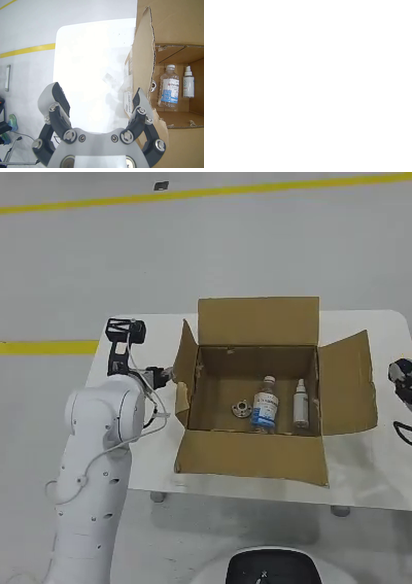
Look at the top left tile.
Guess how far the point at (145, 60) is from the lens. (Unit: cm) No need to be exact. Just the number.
14
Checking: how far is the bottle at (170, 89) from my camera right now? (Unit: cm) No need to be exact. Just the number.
28
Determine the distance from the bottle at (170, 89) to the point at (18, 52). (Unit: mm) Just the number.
2031
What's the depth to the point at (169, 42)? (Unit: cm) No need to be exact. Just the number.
20
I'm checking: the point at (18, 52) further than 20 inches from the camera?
yes
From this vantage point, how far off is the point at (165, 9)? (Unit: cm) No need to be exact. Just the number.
17
